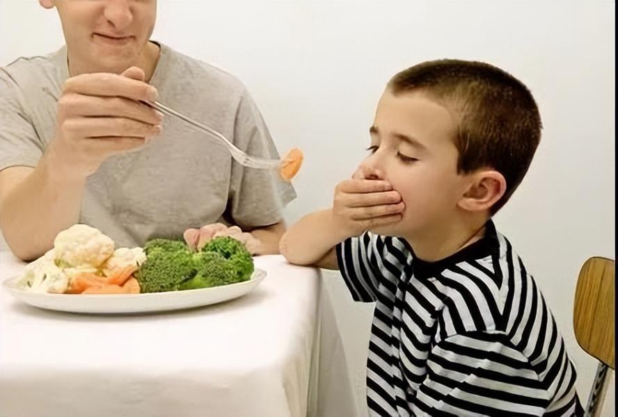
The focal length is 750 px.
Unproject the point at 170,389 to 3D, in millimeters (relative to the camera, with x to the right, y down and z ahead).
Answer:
(-114, 149, 613)

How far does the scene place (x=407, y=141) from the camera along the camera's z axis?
0.89m

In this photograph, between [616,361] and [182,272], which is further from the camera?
[182,272]

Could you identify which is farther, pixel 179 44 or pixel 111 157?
pixel 179 44

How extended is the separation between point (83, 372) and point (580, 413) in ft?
2.27

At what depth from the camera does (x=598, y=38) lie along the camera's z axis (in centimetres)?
143

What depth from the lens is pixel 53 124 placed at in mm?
1190

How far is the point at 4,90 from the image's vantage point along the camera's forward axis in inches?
47.2

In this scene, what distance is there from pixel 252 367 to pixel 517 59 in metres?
1.04

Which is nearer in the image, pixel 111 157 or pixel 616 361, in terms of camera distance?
pixel 616 361

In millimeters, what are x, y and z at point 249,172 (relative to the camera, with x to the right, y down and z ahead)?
(-101, -62, 1272)

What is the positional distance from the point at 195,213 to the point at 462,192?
49 cm

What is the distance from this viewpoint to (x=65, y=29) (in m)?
1.17

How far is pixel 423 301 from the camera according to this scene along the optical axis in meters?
0.88

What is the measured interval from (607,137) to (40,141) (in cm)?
103

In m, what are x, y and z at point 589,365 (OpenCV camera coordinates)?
(0.57, 0.32, 1.51)

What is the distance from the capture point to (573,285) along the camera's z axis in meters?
1.49

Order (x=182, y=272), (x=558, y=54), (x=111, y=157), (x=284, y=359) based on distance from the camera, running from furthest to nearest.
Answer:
(x=558, y=54), (x=111, y=157), (x=182, y=272), (x=284, y=359)

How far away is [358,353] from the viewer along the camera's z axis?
154cm

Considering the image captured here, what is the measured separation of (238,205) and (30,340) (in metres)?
0.64

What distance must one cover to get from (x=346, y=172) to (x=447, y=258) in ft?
2.09

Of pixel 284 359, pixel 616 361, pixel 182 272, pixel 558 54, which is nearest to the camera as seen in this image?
pixel 616 361

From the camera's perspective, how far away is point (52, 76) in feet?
3.99
